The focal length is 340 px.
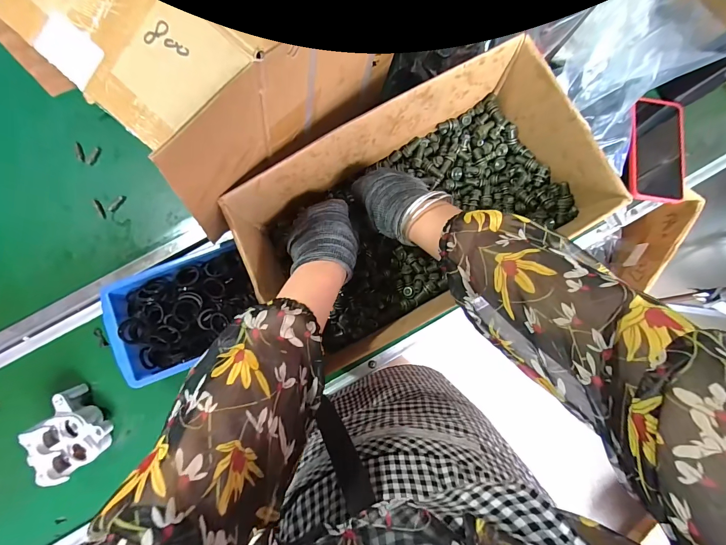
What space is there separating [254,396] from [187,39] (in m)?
0.279

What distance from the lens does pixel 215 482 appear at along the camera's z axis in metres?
0.197

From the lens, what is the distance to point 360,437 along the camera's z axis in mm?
367

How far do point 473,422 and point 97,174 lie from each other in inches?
24.84

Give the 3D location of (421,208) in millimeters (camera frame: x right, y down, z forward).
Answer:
(57, -62, 331)

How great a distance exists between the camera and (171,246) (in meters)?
0.491

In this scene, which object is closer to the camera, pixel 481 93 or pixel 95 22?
pixel 95 22

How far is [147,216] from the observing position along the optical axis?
50.0 centimetres

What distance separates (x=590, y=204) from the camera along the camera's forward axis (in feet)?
1.329

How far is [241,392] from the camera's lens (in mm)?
231

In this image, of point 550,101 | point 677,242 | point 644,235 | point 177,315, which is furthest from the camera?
point 644,235

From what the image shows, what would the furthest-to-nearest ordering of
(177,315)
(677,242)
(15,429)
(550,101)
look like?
1. (677,242)
2. (15,429)
3. (177,315)
4. (550,101)

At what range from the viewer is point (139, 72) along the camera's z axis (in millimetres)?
276

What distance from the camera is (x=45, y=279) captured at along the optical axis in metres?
0.490

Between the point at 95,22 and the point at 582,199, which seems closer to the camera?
the point at 95,22

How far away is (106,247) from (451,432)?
52.8cm

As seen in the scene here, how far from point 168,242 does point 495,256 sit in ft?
1.469

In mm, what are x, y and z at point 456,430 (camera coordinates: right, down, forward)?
(107, 180, 389)

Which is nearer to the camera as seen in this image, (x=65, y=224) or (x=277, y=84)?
(x=277, y=84)

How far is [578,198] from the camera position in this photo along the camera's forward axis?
1.375ft

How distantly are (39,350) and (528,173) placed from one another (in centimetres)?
71.4

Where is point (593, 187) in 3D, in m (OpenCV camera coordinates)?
(0.266, -0.098, 0.393)

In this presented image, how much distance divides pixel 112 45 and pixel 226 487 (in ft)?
1.127
